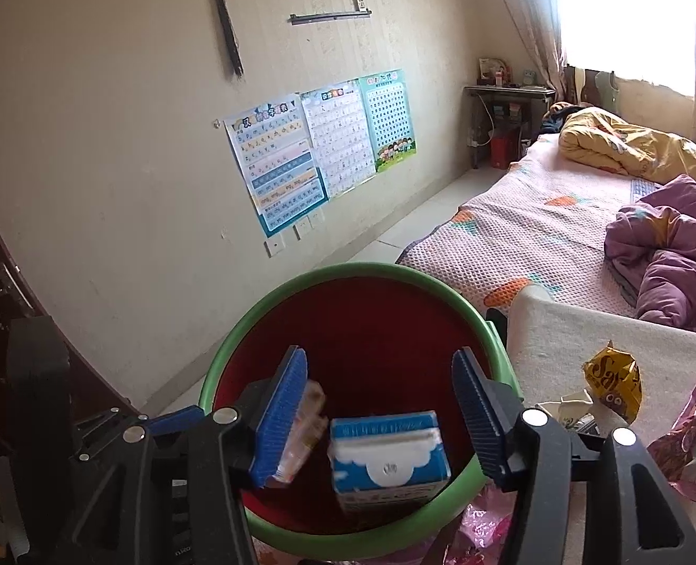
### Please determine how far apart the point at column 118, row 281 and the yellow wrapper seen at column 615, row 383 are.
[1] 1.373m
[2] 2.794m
1

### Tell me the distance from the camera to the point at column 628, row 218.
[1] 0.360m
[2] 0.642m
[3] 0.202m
2

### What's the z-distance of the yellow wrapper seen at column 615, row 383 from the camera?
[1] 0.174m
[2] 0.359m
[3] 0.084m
1

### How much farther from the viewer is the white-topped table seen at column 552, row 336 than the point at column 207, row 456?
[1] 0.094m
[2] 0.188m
2

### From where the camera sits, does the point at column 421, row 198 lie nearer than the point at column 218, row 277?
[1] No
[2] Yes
1

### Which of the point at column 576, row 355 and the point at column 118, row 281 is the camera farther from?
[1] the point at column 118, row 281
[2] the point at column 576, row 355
1

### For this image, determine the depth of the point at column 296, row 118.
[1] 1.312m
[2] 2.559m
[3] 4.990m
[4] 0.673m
1

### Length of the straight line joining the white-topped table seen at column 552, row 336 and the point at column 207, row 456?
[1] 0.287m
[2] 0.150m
1

